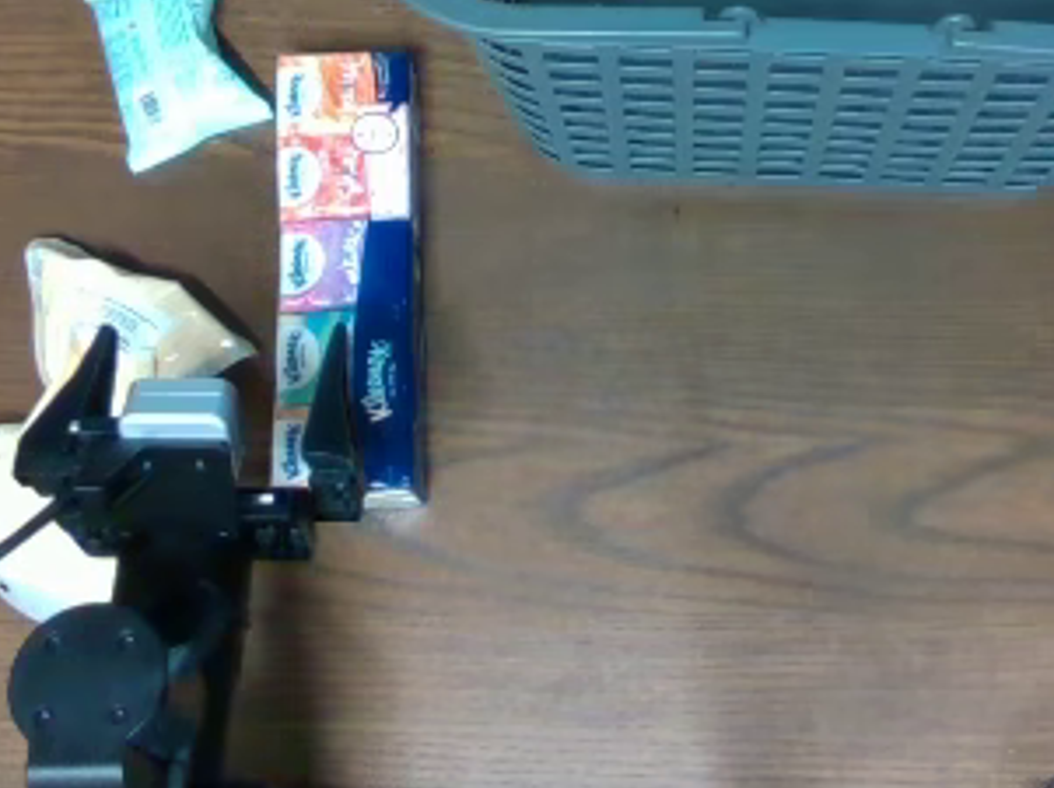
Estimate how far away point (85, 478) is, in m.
0.677
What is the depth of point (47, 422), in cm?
68.8
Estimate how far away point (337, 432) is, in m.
0.707
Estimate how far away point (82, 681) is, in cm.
58.3
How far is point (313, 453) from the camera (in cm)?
69.7
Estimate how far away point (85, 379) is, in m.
0.708
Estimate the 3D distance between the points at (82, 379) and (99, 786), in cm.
20.3
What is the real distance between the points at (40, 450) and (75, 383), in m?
0.037
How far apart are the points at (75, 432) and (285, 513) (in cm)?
10.1
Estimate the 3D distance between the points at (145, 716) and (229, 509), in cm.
11.9
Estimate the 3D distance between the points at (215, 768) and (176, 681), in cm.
7.7
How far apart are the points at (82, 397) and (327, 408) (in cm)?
10.5
